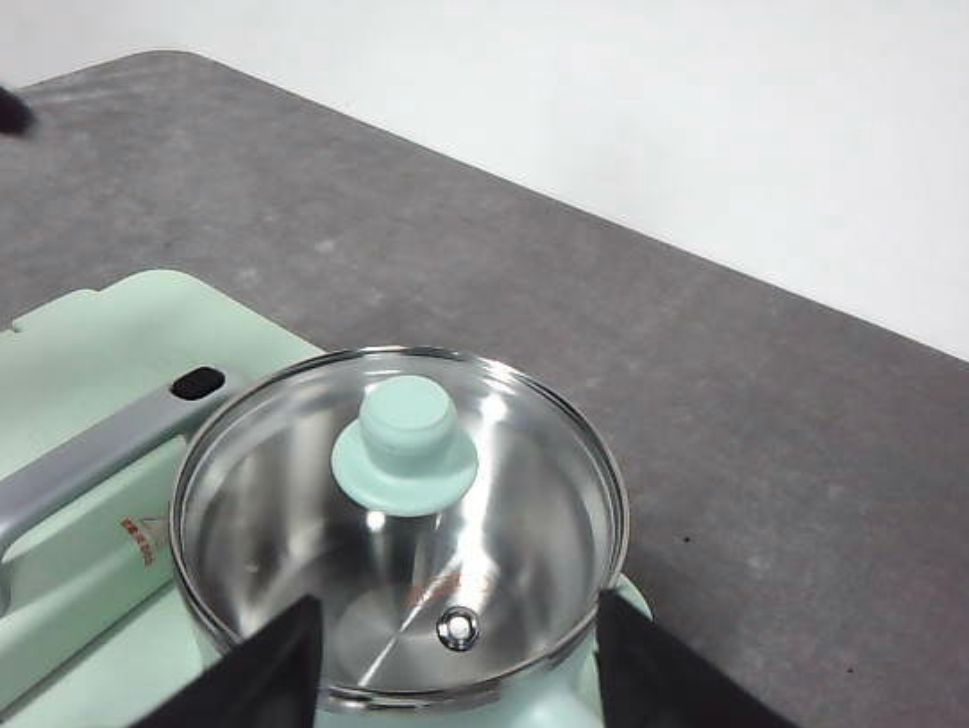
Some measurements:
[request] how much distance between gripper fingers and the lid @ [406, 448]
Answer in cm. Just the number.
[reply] 13.1
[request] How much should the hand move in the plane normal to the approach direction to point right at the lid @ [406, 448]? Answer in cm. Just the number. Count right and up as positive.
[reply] (-1.7, -2.5)
